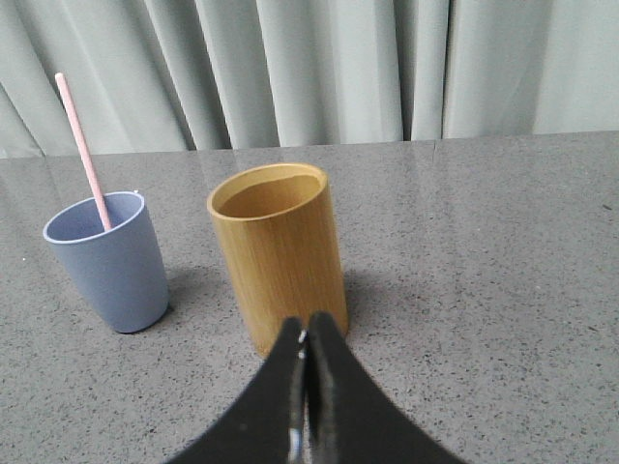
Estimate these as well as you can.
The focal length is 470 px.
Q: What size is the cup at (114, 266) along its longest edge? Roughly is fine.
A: It comes to about 12 cm.
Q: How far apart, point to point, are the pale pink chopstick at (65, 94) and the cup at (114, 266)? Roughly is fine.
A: 15 cm
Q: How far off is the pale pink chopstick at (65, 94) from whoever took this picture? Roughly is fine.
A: 39 cm from the camera.
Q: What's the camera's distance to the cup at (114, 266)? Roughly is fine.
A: I'd estimate 37 cm.
